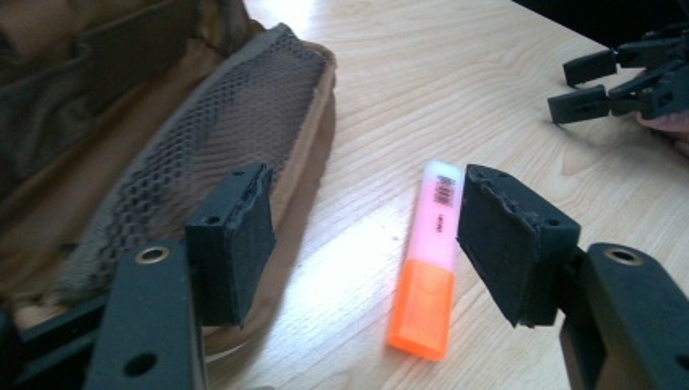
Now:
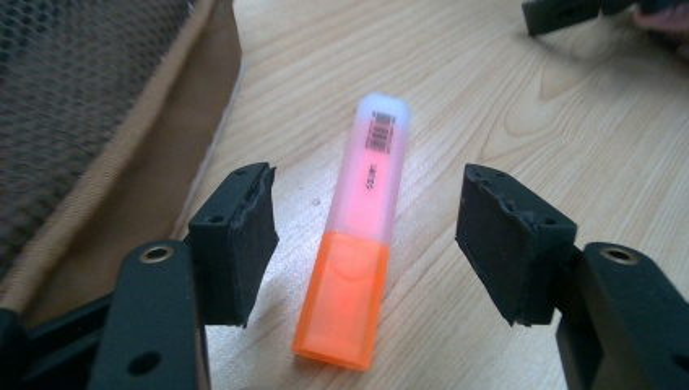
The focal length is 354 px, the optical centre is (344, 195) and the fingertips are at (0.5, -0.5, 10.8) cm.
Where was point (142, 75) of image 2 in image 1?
[290, 138]
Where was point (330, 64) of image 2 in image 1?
[399, 134]
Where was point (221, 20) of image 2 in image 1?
[332, 98]
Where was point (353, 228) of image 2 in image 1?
[429, 258]
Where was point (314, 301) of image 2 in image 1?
[404, 306]
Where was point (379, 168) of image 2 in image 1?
[445, 216]
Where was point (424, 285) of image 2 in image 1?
[477, 307]
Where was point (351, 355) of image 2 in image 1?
[434, 344]
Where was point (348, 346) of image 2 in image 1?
[431, 338]
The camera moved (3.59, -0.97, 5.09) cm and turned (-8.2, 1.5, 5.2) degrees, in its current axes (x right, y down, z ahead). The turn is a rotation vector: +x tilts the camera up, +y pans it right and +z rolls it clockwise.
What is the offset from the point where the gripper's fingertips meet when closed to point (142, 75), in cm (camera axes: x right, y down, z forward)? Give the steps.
In image 1: (290, 138)
Lens distortion: small
With the camera's turn undone = (290, 138) rotated by (8.2, -1.5, -5.2) degrees = (271, 90)
Shift in x = 271 - 142 = 129 px
Pixels from centre = 271 - 344 = -73 px
Depth = (focal length * move right - pixels from centre * move ahead) / shift = (354 * 3.59 - (-73) * 5.09) / 129 = (1270.86 - (-371.57)) / 129 = 1642.43 / 129 = 12.7 cm
Right of the camera = (x - centre x) * depth / focal length = (142 - 344) * 12.7 / 354 = -7.2 cm
Down from the camera = (y - centre y) * depth / focal length = (75 - 195) * 12.7 / 354 = -4.3 cm
Offset = (right, down, depth) - fingertips = (-7.2, -4.3, 12.7) - (0.5, -0.5, 10.8) = (-7.7, -3.8, 1.9) cm
Between the fingers? no
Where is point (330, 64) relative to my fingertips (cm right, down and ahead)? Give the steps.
In image 1: (399, 134)
Lens distortion: small
With the camera's turn undone = (399, 134) rotated by (8.2, -1.5, -5.2) degrees = (383, 76)
Shift in x = 383 - 330 = 53 px
Pixels from centre = 383 - 344 = 39 px
Depth = (focal length * move right - pixels from centre * move ahead) / shift = (354 * 3.59 - 39 * 5.09) / 53 = (1270.86 - 198.51) / 53 = 1072.35 / 53 = 20.2 cm
Right of the camera = (x - centre x) * depth / focal length = (330 - 344) * 20.2 / 354 = -0.8 cm
Down from the camera = (y - centre y) * depth / focal length = (64 - 195) * 20.2 / 354 = -7.5 cm
Offset = (right, down, depth) - fingertips = (-0.8, -7.5, 20.2) - (0.5, -0.5, 10.8) = (-1.3, -7.0, 9.4) cm
Between the fingers? no
